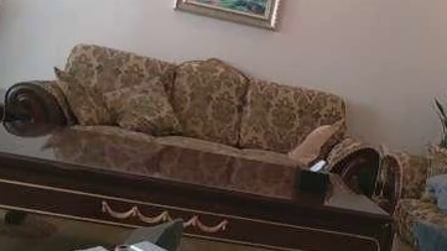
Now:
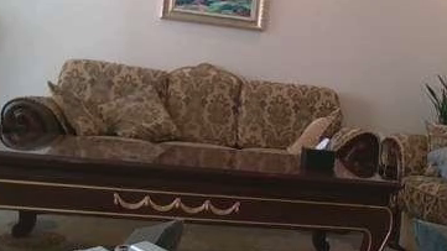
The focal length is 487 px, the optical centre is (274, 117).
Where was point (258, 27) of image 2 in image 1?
[271, 26]
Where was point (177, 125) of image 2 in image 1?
[180, 119]
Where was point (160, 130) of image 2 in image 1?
[162, 123]
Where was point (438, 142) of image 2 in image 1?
[439, 167]
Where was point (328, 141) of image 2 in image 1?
[325, 161]
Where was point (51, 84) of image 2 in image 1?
[57, 70]
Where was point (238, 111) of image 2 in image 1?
[242, 111]
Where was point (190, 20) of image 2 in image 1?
[203, 13]
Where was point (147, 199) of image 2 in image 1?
[135, 210]
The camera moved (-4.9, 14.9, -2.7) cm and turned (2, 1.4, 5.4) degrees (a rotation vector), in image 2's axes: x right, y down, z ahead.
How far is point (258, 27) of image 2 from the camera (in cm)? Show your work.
In image 1: (271, 26)
Lens distortion: small
With the camera's turn undone = (271, 26) rotated by (-2, -1.4, -5.4) degrees = (251, 45)
Disparity in y = 45 - 27 = 18 px
Pixels from centre = 45 - 117 = -72 px
Depth = (focal length * move down - pixels from centre * move ahead) / disparity = (487 * 14.9 - (-72) * (-2.7)) / 18 = (7256.3 - 194.4) / 18 = 7061.9 / 18 = 392.3 cm
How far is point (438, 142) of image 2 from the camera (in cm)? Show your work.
In image 1: (439, 167)
Lens distortion: small
With the camera's turn undone = (439, 167) rotated by (-2, -1.4, -5.4) degrees = (431, 169)
Disparity in y = 169 - 142 = 27 px
Pixels from centre = 169 - 117 = 52 px
Depth = (focal length * move down - pixels from centre * move ahead) / disparity = (487 * 14.9 - 52 * (-2.7)) / 27 = (7256.3 - (-140.4)) / 27 = 7396.7 / 27 = 274.0 cm
